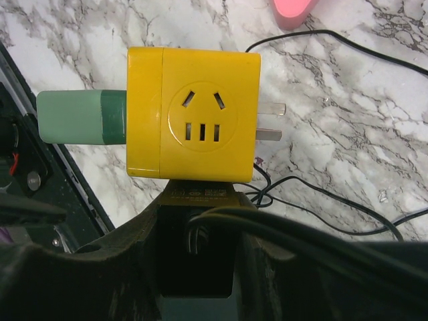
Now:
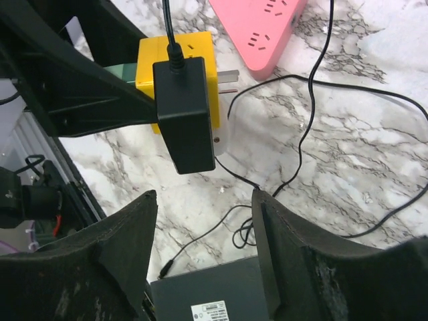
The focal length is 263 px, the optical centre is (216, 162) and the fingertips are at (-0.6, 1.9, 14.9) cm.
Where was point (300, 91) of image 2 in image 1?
[334, 55]
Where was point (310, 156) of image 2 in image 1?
[329, 139]
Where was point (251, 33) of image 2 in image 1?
out of view
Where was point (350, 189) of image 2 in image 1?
[366, 184]
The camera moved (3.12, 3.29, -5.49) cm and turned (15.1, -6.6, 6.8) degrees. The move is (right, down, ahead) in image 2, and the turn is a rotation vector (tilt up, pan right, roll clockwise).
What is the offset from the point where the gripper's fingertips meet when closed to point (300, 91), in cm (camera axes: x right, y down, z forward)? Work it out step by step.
In image 1: (334, 55)
Lens distortion: small
Without the rotation = (334, 55) rotated by (-15.1, 6.6, -6.8) degrees = (352, 111)
Shift in x = 352 − 300 = 52 px
Pixels from centre = 352 − 216 = 136 px
Depth = (focal length × move right − pixels from centre × move ahead) ÷ shift = (263 × 3.12 − 136 × (-5.49)) ÷ 52 = (820.56 − (-746.64)) ÷ 52 = 1567.2 ÷ 52 = 30.1 cm
Right of the camera ≈ 9.8 cm
Down from the camera ≈ -8.2 cm
From the fingertips = (right, down, depth) − fingertips = (9.8, -8.2, 30.1) − (-0.6, 1.9, 14.9) = (10.4, -10.1, 15.2) cm
Between the fingers? no
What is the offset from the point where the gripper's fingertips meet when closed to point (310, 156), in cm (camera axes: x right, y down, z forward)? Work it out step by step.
In image 1: (329, 139)
Lens distortion: small
Without the rotation = (329, 139) rotated by (-15.1, 6.6, -6.8) degrees = (368, 193)
Shift in x = 368 − 310 = 58 px
Pixels from centre = 368 − 216 = 152 px
Depth = (focal length × move right − pixels from centre × move ahead) ÷ shift = (263 × 3.12 − 152 × (-5.49)) ÷ 58 = (820.56 − (-834.48)) ÷ 58 = 1655.04 ÷ 58 = 28.5 cm
Right of the camera = (x − centre x) × depth ÷ focal length = (310 − 216) × 28.5 ÷ 263 = 10.2 cm
Down from the camera = (y − centre y) × depth ÷ focal length = (156 − 162) × 28.5 ÷ 263 = -0.7 cm
From the fingertips = (right, down, depth) − fingertips = (10.2, -0.7, 28.5) − (-0.6, 1.9, 14.9) = (10.8, -2.6, 13.6) cm
Between the fingers? no
